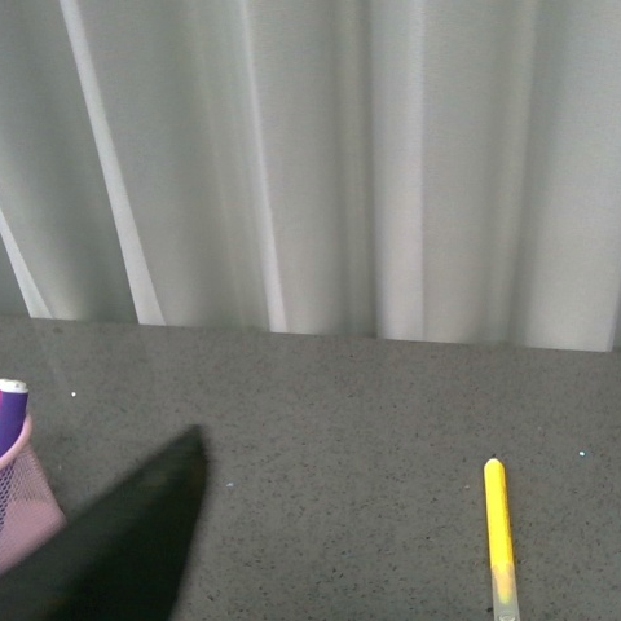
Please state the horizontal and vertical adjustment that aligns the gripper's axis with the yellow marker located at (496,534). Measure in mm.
Go 80 millimetres to the right and 284 millimetres down.

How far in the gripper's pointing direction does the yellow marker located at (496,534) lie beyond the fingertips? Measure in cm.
About 22.0 centimetres.

